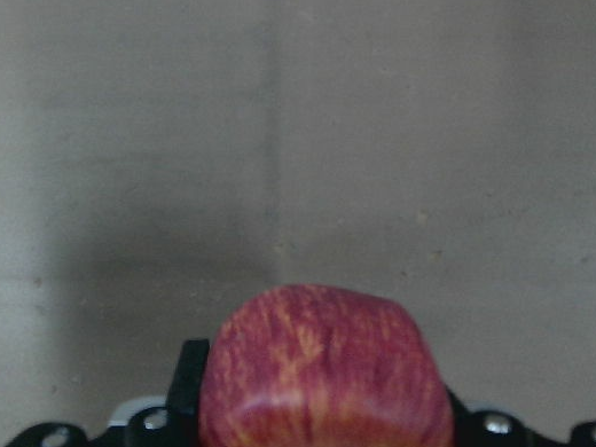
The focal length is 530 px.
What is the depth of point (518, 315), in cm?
18.2
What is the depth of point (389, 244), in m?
0.182
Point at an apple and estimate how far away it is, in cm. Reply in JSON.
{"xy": [321, 382], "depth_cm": 11.0}
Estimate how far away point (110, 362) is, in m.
0.192
